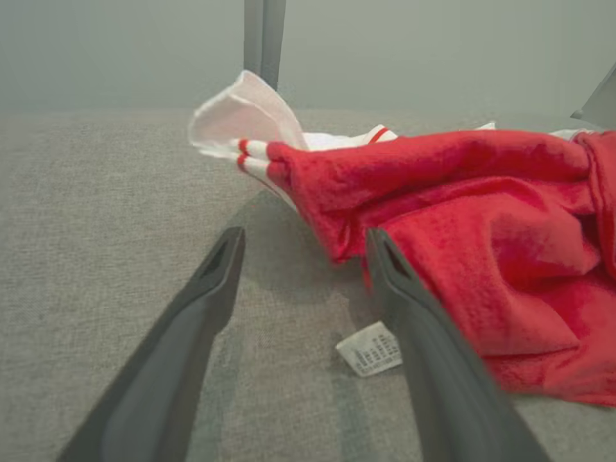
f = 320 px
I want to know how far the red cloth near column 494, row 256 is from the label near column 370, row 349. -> Approximately 2.4 inches
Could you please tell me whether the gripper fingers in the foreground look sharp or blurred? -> The gripper fingers in the foreground look blurred.
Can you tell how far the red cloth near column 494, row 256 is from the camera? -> Approximately 4.7 inches
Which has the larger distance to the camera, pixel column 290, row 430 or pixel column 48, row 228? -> Pixel column 48, row 228
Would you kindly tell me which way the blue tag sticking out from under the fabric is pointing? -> The tag is actually white rather than blue, and it points towards the left.
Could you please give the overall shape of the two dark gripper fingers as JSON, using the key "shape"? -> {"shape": "long and narrow, with rounded tips"}
